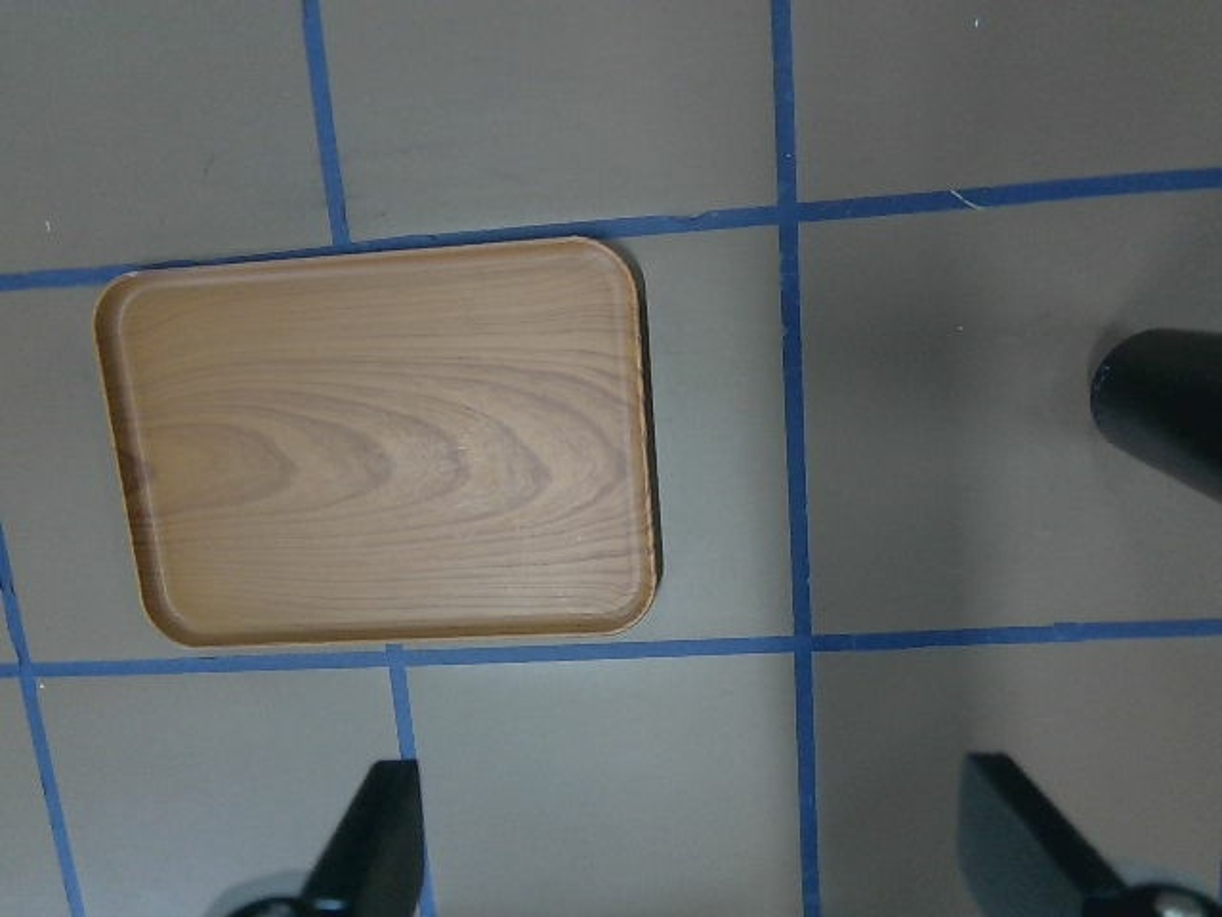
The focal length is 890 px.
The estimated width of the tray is 23 cm.
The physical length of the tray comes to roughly 32 cm.
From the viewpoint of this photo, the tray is 51 cm away.
